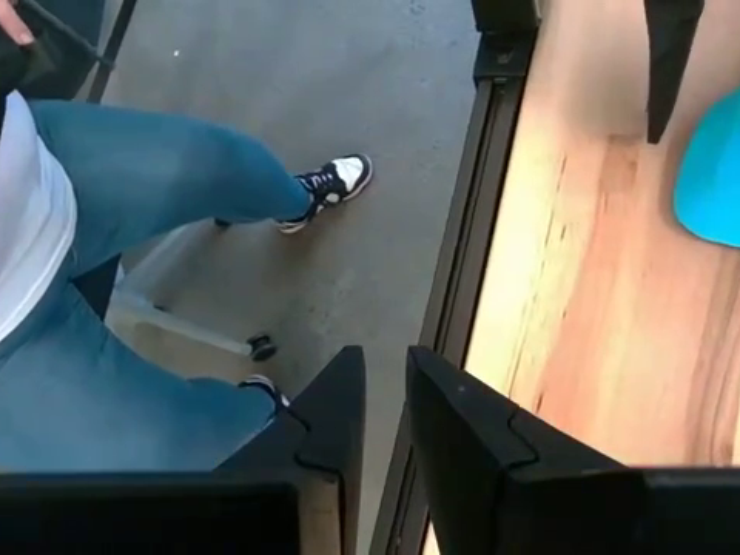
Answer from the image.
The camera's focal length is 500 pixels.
distance from camera to the point at <557, 480>: 4.9 cm
farther target (the point at <329, 236>, the point at <612, 367>): The point at <329, 236>
the point at <302, 279> distance from viewpoint: 116.2 cm
